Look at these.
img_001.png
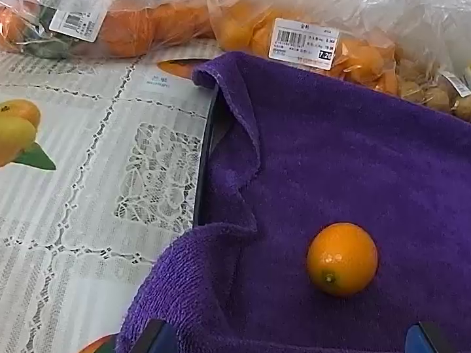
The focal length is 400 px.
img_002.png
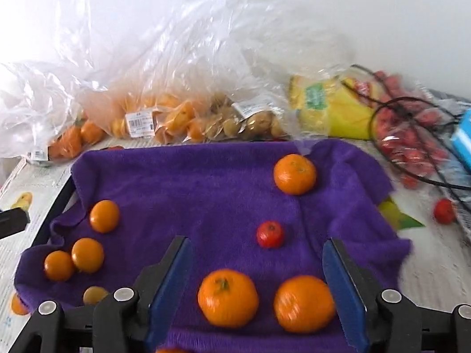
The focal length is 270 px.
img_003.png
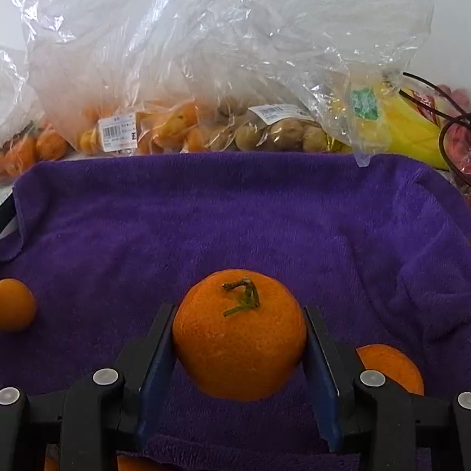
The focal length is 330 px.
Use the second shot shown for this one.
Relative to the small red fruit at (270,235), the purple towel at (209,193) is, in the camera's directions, 6.3 cm left, 3.1 cm up and 6.1 cm forward.
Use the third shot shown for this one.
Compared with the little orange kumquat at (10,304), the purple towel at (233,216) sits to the right in the photo.
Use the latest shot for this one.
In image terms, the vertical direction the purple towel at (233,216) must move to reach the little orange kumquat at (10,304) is down.
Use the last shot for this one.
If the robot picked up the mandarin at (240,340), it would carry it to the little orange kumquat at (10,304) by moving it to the left in the frame.
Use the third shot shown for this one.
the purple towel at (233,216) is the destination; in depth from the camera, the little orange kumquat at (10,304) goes farther
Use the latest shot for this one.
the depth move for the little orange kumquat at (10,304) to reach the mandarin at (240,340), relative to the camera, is closer
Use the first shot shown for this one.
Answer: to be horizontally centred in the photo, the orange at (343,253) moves left.
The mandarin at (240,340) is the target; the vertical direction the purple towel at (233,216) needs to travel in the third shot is down.
